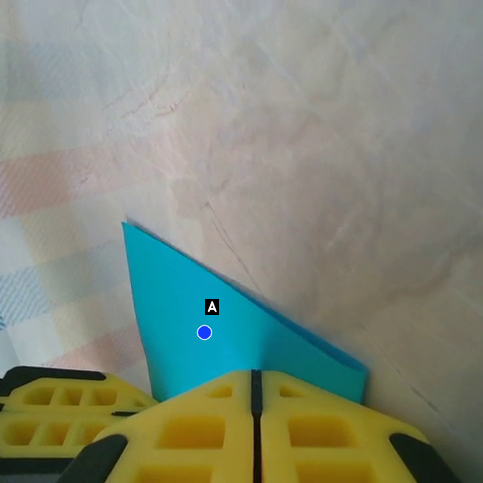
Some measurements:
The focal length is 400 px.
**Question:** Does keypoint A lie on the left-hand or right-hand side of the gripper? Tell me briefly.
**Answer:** Easy: left.

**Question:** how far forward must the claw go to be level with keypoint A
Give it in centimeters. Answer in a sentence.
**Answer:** Keypoint A is 2.2 centimetres ahead.

